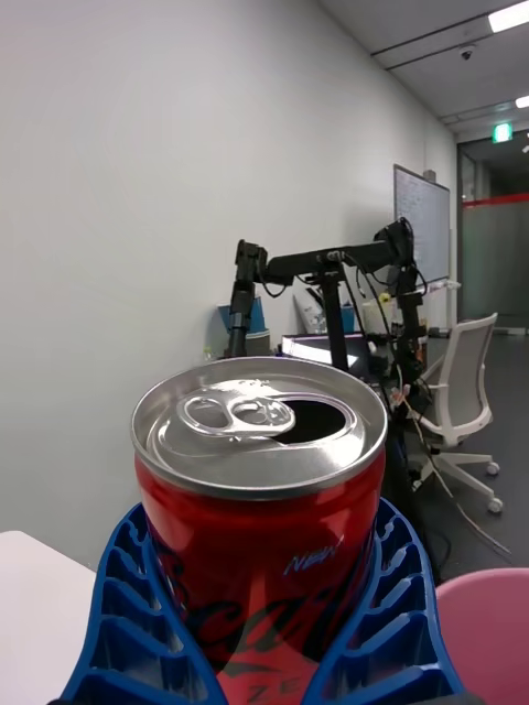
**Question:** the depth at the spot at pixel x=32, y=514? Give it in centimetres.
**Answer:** 131.2 centimetres

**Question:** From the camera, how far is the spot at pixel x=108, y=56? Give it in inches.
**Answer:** 58.4 inches

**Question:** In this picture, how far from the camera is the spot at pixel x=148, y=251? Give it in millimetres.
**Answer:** 1642 millimetres

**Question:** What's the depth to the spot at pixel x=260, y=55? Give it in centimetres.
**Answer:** 219.5 centimetres

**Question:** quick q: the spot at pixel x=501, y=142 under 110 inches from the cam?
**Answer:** no

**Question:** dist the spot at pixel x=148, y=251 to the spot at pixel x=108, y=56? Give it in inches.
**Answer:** 26.4 inches

